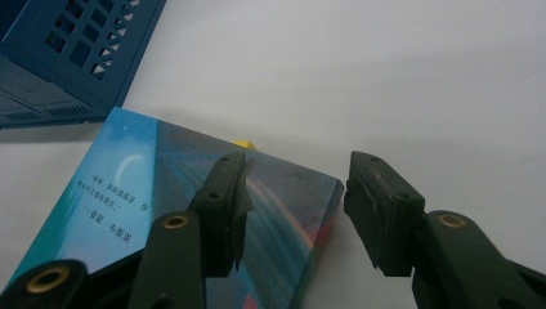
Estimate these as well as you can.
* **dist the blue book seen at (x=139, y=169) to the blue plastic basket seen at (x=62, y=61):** 12.8 centimeters
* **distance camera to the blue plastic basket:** 21.4 centimeters
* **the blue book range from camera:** 16.3 centimeters
